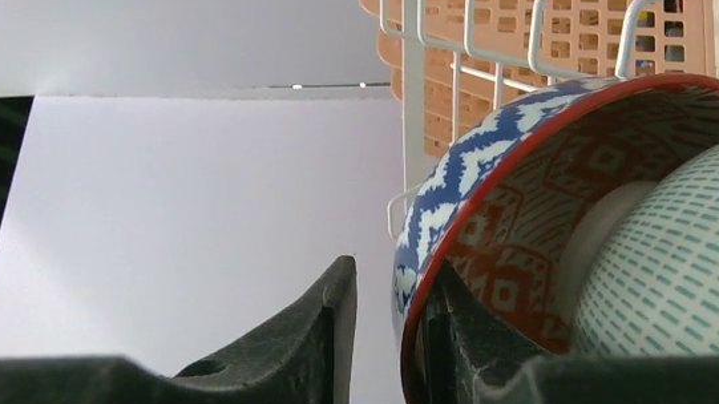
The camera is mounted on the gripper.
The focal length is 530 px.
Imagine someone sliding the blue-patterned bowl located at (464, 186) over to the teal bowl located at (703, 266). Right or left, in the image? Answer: Right
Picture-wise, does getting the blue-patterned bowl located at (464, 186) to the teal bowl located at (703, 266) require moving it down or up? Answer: Down
